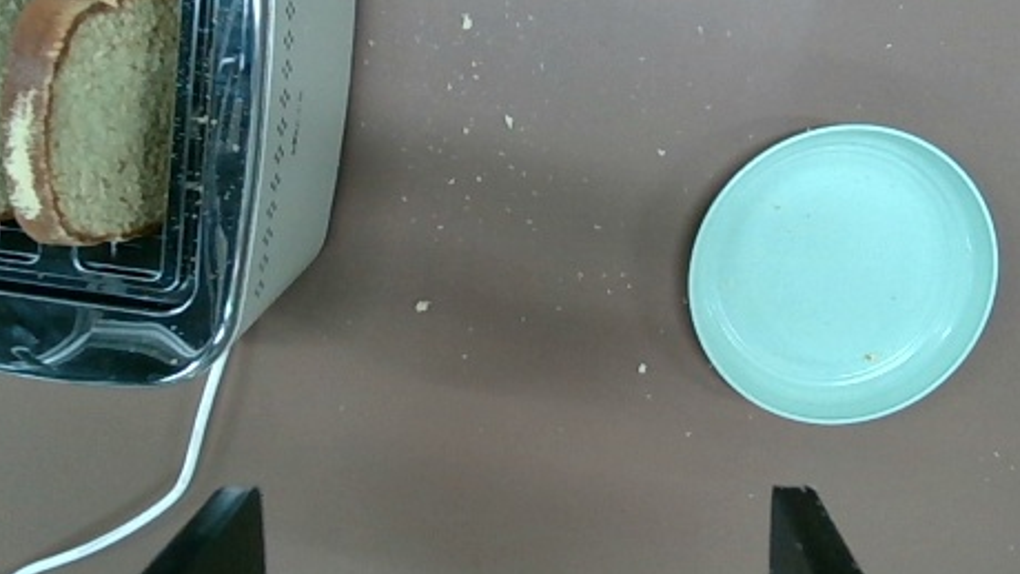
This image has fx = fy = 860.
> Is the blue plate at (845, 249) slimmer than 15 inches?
Yes
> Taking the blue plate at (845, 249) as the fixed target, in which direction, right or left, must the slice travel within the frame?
Right
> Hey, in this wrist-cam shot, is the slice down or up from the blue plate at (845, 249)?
Up
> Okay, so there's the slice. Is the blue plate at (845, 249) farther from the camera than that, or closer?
Farther
